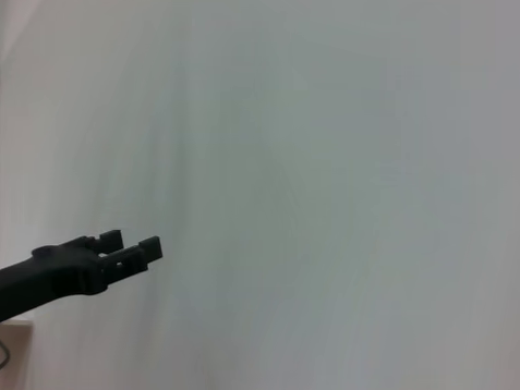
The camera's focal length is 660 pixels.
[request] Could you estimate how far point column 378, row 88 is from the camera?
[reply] 36.3 centimetres.
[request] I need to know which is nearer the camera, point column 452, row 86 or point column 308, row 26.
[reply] Point column 452, row 86.
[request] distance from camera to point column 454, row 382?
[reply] 29.3 centimetres.
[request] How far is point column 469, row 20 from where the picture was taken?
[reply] 32.1 centimetres.
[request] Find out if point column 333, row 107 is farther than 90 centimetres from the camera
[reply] No.
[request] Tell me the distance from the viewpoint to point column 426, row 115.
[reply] 33.1 centimetres.
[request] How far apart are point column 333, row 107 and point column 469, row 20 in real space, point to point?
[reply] 9.4 centimetres.
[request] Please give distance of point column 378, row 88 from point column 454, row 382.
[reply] 15.9 centimetres.
